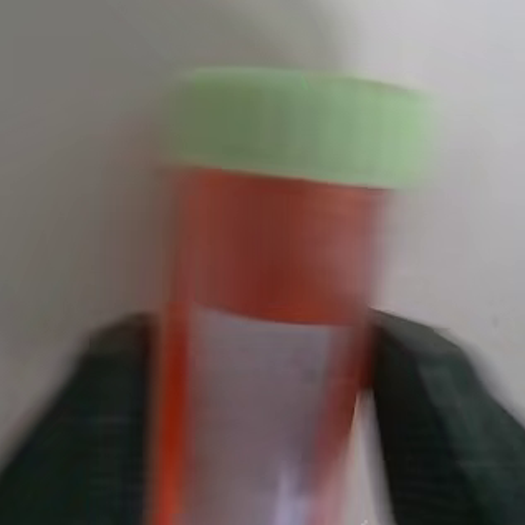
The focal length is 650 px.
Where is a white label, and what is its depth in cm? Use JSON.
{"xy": [259, 373], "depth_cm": 9.2}
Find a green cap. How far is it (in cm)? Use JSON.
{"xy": [292, 125], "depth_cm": 8.5}
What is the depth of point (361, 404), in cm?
10.1
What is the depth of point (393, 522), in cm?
8.6
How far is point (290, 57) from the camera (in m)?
0.094
